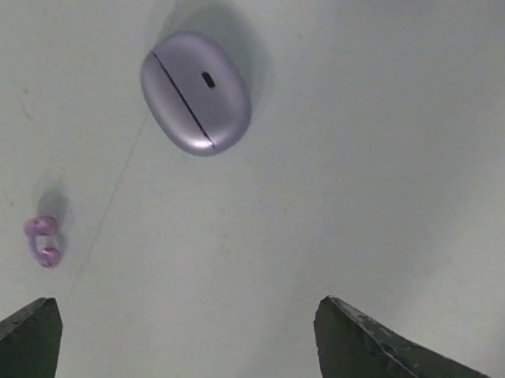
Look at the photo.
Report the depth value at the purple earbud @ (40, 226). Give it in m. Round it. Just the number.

0.30

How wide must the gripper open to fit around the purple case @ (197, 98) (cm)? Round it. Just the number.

5

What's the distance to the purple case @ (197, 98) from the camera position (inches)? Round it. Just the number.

10

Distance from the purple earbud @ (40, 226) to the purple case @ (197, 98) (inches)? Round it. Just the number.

4

